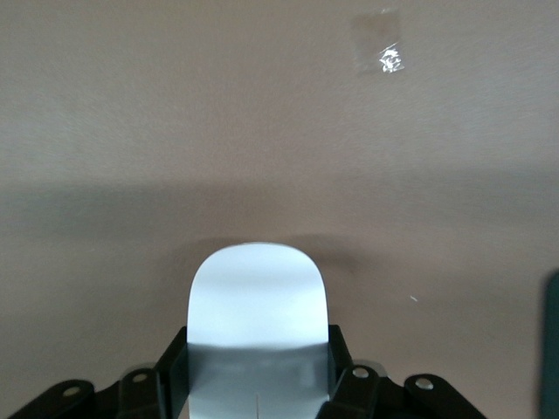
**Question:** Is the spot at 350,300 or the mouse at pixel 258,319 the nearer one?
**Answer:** the mouse at pixel 258,319

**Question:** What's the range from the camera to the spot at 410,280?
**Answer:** about 18.3 centimeters

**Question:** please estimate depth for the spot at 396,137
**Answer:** about 17.1 centimeters

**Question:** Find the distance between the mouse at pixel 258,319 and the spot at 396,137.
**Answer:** about 11.1 centimeters

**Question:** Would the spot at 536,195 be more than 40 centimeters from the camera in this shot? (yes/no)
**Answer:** no

